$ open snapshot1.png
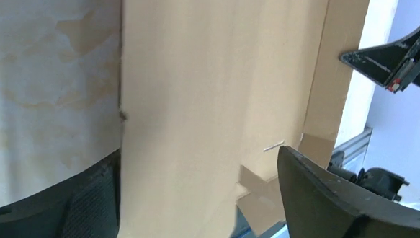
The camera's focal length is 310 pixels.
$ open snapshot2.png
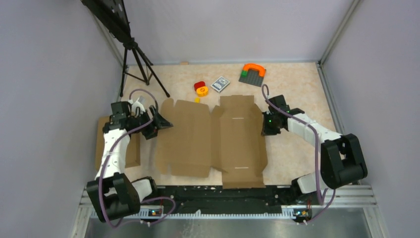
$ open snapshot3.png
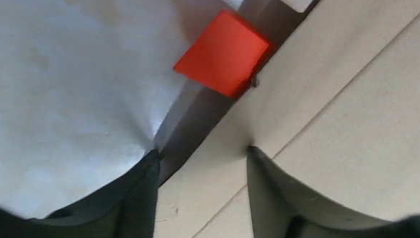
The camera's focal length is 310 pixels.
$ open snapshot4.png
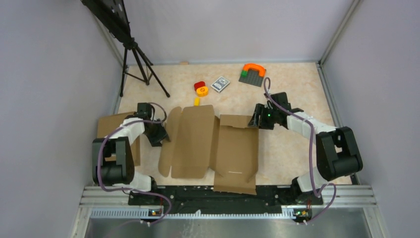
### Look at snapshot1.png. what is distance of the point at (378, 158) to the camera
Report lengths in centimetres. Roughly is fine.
That's 91 centimeters.

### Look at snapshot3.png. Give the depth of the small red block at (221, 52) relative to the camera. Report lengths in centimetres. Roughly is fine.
The small red block at (221, 52) sits about 12 centimeters away.

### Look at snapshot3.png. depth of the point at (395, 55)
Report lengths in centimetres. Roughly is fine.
Depth: 13 centimeters.

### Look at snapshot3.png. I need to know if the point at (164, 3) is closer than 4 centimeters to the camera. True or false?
false

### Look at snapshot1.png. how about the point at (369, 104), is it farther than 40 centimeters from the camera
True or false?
true

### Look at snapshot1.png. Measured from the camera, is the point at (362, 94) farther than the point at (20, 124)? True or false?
true

